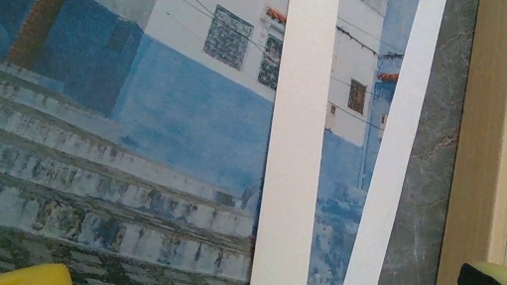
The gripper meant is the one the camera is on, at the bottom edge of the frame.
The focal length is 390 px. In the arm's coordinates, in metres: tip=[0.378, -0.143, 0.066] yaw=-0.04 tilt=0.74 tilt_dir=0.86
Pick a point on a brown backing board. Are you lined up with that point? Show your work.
Brown backing board: pixel (479, 232)
Going straight down, the gripper lands at: (193, 251)
Gap right in the picture ≈ 0.134 m
Gap up in the picture ≈ -0.002 m
Picture right, in the arm's axes = (cos(yaw), sin(yaw)) = (cos(-0.04), sin(-0.04)) = (0.999, -0.040)
Picture up, in the arm's axes = (-sin(yaw), cos(yaw)) = (0.040, 0.999)
Move = gap right * picture right + gap up * picture up = 0.134 * (0.999, -0.040) + (-0.002) * (0.040, 0.999) = (0.134, -0.007) m
New position = tip + move = (0.378, -0.143) + (0.134, -0.007) = (0.512, -0.150) m
Distance to move = sqrt(0.134^2 + (-0.007)^2) = 0.134 m
Lined up (within 0.02 m)? 0.134 >= 0.02, so no
